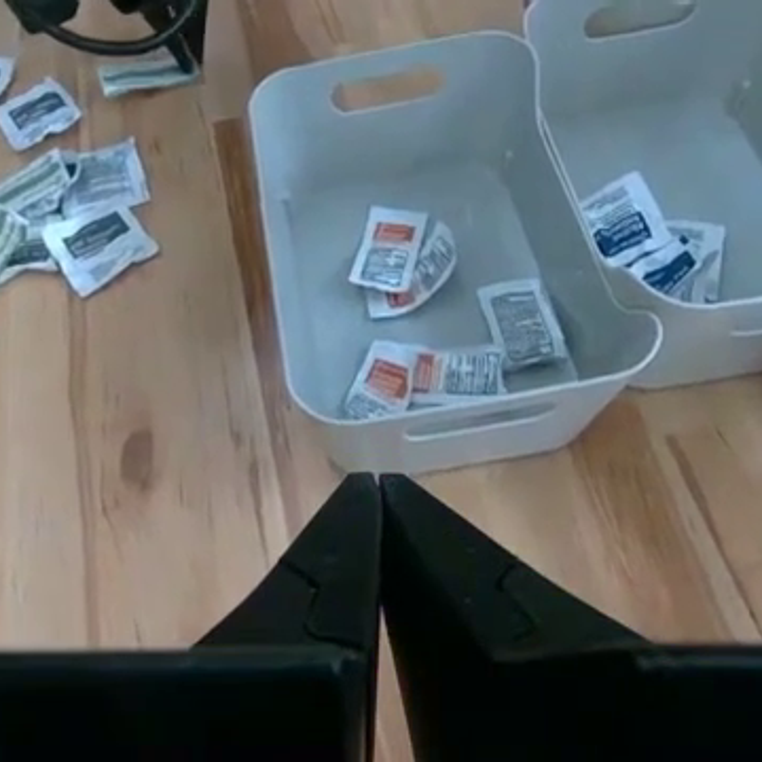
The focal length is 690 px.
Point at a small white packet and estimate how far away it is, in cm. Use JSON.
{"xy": [388, 305], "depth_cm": 35.2}
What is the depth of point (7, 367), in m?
0.366
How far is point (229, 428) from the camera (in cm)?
33.5
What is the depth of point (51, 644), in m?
0.294
